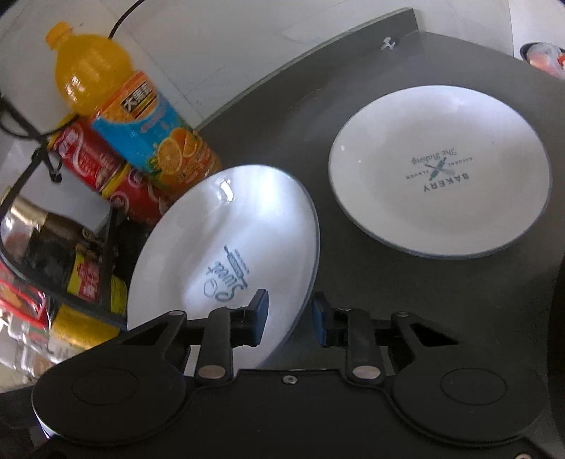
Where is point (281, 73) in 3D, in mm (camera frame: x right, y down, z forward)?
(-13, -214, 305)

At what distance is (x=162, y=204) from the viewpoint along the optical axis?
0.30 meters

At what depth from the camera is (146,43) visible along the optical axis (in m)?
0.21

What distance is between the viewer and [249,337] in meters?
0.09

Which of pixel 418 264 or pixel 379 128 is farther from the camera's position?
pixel 379 128

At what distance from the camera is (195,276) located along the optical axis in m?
0.23

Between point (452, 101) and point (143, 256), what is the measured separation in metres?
0.33

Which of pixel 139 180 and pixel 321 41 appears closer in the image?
pixel 139 180

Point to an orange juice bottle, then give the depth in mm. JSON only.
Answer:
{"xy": [134, 116], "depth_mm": 198}

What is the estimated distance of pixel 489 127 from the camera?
0.513 ft

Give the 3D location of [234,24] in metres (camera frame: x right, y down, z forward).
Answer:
(-0.071, -0.262, 0.246)

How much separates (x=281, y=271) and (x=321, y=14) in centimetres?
35.3

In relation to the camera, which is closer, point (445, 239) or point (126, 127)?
point (445, 239)

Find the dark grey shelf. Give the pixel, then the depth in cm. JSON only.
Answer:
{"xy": [406, 281], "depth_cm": 15.2}

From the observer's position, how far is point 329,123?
27.0 cm

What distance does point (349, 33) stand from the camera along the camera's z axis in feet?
0.98

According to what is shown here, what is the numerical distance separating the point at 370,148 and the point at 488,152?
0.10 m

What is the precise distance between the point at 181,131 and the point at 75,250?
17.3cm

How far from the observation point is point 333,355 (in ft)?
0.49
